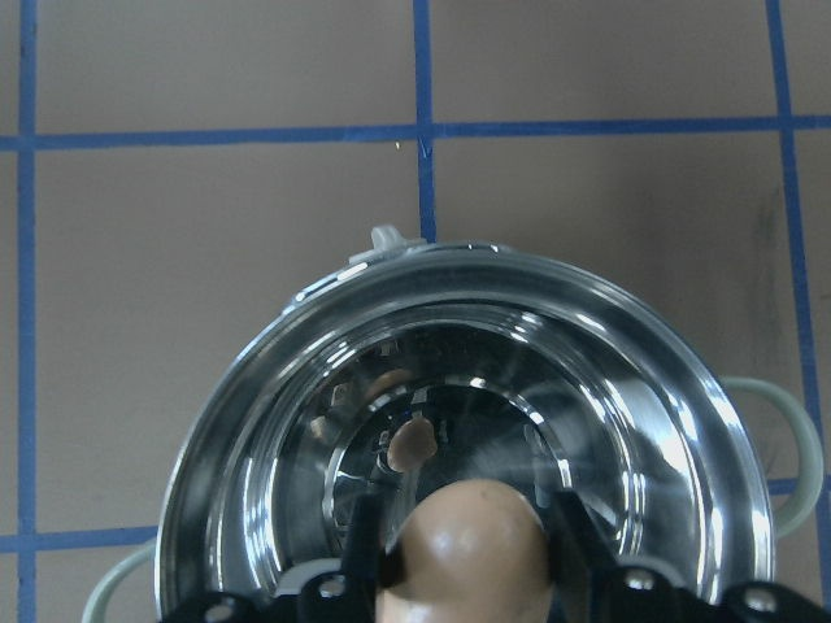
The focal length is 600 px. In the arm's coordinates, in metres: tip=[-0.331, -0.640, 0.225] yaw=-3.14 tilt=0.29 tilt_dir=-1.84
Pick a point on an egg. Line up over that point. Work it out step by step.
Egg: pixel (465, 561)
Where the gripper would land: (465, 529)
Offset right in the picture ≈ -0.002 m
Offset up in the picture ≈ -0.005 m
Picture right, in the arm's axes = (cos(yaw), sin(yaw)) = (cos(-3.14), sin(-3.14)) = (-1.000, -0.002)
Picture up, in the arm's axes = (-sin(yaw), cos(yaw)) = (0.002, -1.000)
Move = offset right · picture right + offset up · picture up = -0.002 · (-1.000, -0.002) + (-0.005) · (0.002, -1.000) = (0.002, 0.005) m
Goal = tip + move = (-0.331, -0.640) + (0.002, 0.005) = (-0.329, -0.635) m
Length of the move = √(0.002² + 0.005²) = 0.005 m
Already lined up (within 0.02 m)? 0.005 < 0.02, so yes
